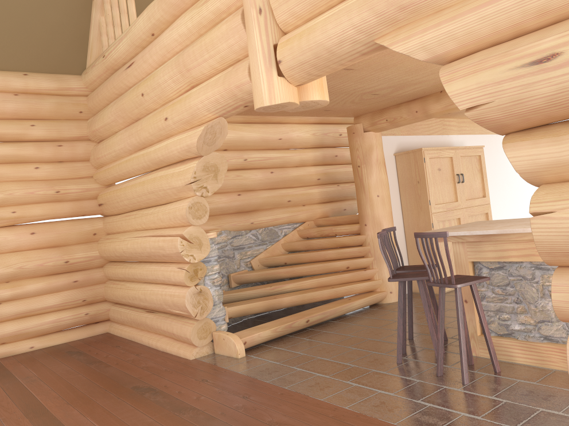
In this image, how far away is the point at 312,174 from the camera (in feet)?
30.0

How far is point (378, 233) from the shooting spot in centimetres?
515

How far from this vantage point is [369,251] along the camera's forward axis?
8.21 meters

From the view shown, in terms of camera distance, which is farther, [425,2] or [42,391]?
[42,391]

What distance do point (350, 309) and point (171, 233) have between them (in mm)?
2889

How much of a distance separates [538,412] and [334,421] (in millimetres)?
1471

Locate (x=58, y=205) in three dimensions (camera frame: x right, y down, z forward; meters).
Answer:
(-3.71, -0.13, 8.35)

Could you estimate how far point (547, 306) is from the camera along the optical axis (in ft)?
14.7

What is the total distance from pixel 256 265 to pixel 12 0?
5412mm

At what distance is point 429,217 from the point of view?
27.2 ft

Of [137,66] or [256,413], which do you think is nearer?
[256,413]

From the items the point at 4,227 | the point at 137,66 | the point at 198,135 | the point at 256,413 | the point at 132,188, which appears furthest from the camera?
the point at 4,227

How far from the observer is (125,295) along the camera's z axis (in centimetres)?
786

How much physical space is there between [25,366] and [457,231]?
5903mm

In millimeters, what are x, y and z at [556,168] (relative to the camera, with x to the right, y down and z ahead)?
(1455, -238, 2713)

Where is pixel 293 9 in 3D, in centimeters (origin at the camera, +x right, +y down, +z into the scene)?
(7, -168, 419)

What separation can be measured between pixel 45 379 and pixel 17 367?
105cm

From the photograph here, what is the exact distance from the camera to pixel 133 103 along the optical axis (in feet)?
22.8

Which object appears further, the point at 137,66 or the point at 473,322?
the point at 137,66

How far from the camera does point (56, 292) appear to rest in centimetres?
825

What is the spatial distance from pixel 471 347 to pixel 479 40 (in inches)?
127

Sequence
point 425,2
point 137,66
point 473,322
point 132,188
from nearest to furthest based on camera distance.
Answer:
1. point 425,2
2. point 473,322
3. point 137,66
4. point 132,188

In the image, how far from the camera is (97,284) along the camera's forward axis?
8.65 metres
